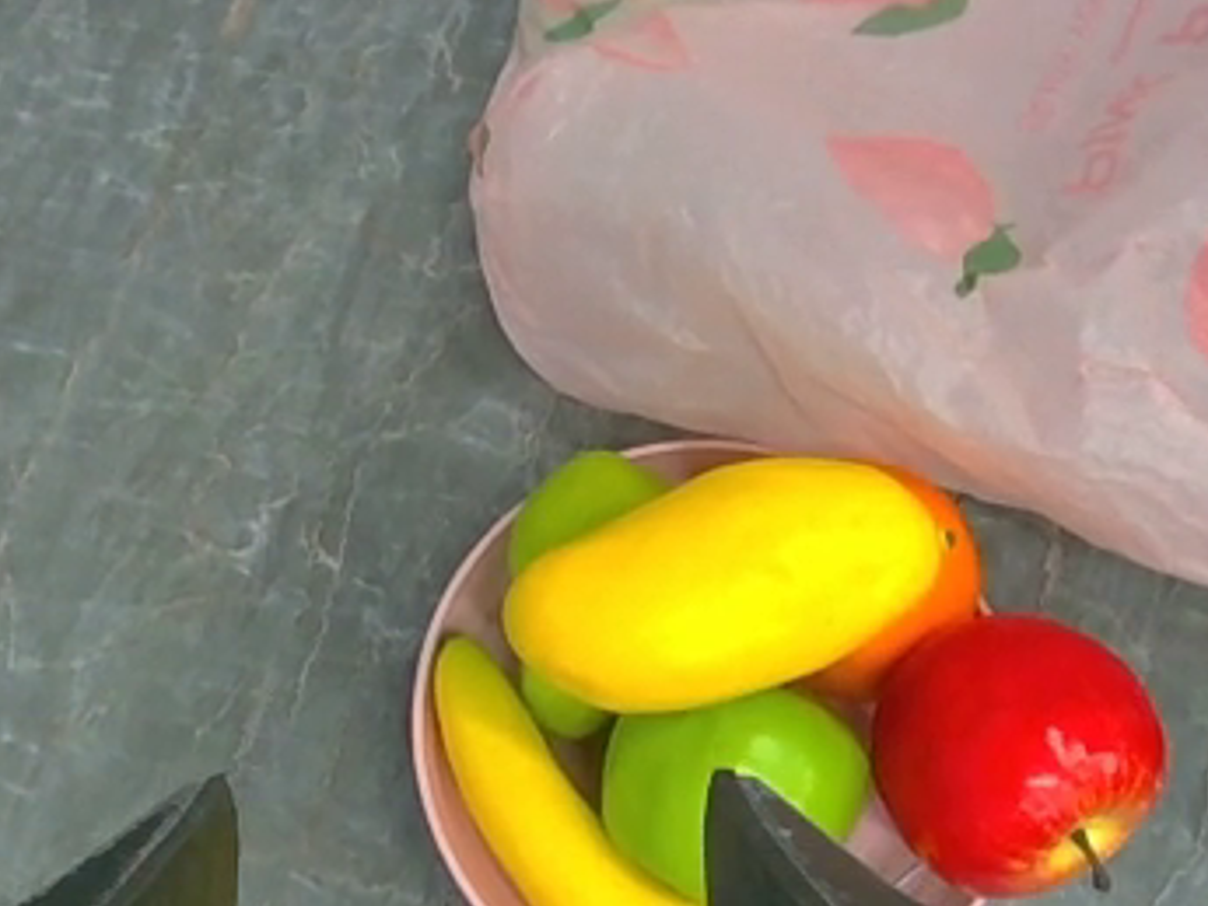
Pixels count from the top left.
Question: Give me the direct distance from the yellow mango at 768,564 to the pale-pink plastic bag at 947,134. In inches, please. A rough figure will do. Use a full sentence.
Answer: The distance separating the yellow mango at 768,564 and the pale-pink plastic bag at 947,134 is roughly 6 in.

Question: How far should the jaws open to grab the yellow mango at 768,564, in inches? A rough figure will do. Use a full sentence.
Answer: The yellow mango at 768,564 is roughly 2 in across.

